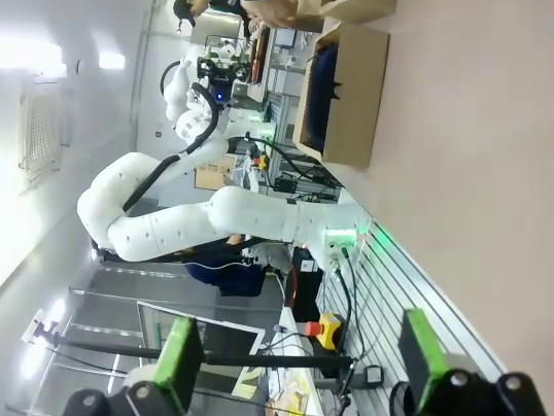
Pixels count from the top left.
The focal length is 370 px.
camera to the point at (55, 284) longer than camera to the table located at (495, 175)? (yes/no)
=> yes
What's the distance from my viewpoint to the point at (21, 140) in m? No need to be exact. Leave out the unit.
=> 2.2
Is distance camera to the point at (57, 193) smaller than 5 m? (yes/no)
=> yes
